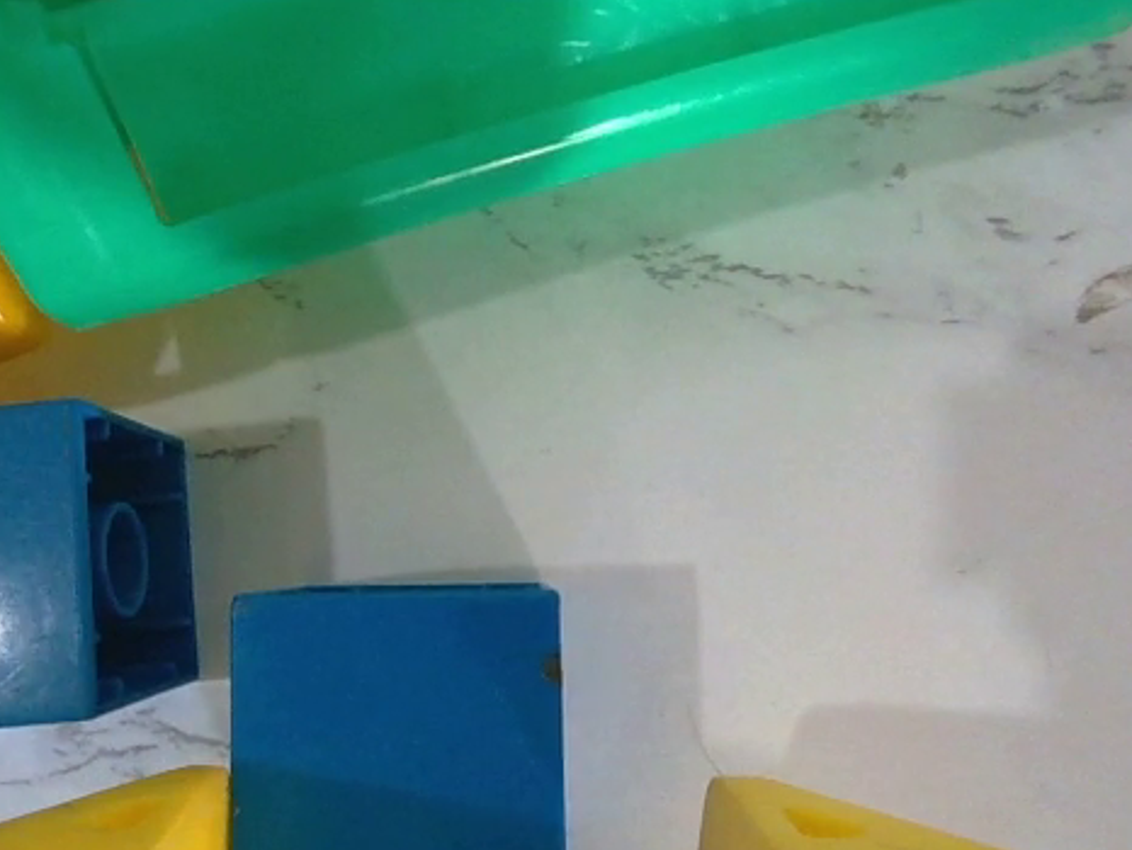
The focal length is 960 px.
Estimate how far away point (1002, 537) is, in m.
0.120
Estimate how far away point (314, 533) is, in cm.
12.4
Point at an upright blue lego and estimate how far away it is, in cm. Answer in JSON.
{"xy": [394, 814], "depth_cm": 8.7}
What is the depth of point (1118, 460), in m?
0.120
